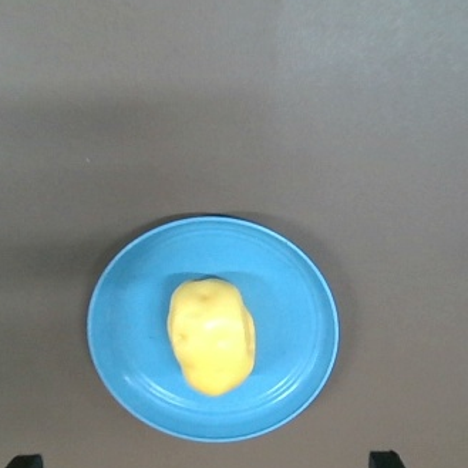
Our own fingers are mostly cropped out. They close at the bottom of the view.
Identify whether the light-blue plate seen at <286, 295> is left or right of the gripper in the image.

Right, judging by the image.

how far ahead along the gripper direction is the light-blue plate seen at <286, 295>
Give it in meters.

0.268 meters from the fingertips.

